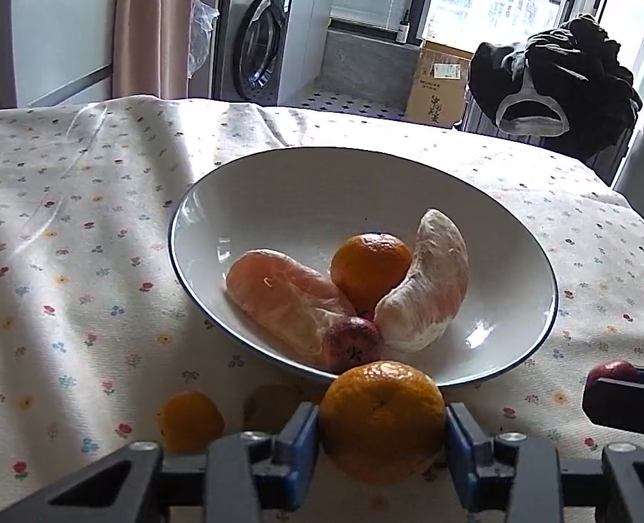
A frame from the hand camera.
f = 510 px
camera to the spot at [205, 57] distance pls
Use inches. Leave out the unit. 57.1
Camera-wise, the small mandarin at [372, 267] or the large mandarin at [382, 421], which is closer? large mandarin
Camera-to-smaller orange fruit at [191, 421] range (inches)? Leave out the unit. 7.2
